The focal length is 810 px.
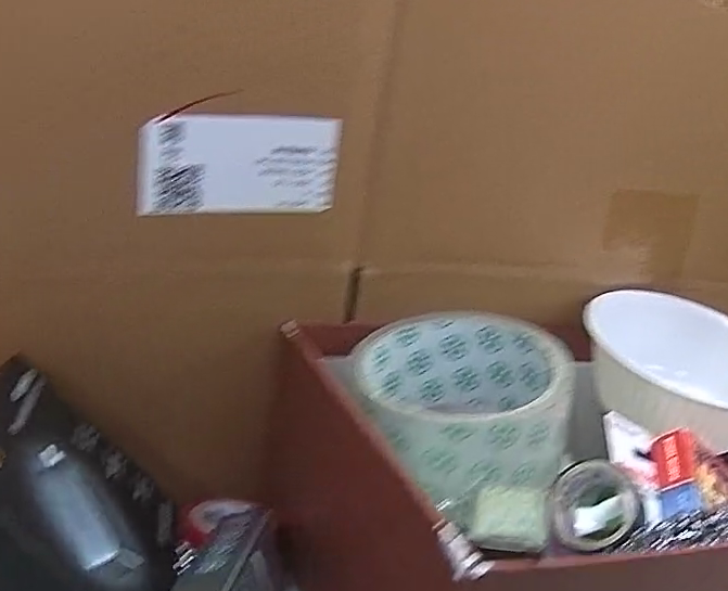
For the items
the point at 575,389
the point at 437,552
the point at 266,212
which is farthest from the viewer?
the point at 575,389

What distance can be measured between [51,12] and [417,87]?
157mm

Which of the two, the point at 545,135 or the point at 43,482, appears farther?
the point at 545,135

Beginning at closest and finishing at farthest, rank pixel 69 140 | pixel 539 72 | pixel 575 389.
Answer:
pixel 69 140
pixel 539 72
pixel 575 389

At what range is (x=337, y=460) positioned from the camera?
0.30 metres

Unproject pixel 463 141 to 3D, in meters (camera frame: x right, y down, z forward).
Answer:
(0.046, -0.073, 0.371)

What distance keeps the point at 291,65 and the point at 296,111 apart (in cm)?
2.0

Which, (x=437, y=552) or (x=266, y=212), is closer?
(x=437, y=552)

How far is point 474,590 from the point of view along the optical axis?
0.21 m

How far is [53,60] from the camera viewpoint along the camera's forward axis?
0.29 m

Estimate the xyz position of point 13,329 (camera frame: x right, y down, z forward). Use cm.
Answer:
(-14.6, 0.9, 31.6)

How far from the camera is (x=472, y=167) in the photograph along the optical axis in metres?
0.38

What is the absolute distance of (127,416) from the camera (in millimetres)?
351

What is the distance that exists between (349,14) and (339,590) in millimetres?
234

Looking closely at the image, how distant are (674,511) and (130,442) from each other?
9.77 inches

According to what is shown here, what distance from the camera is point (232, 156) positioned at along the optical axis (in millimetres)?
330

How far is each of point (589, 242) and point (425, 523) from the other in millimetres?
242

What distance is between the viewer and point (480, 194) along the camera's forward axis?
1.266 ft

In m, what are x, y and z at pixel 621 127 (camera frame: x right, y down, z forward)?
(0.134, -0.093, 0.406)

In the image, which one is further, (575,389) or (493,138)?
(575,389)

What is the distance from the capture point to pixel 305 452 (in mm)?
331

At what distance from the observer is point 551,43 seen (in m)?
0.37

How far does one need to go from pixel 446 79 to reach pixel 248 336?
14.7 cm
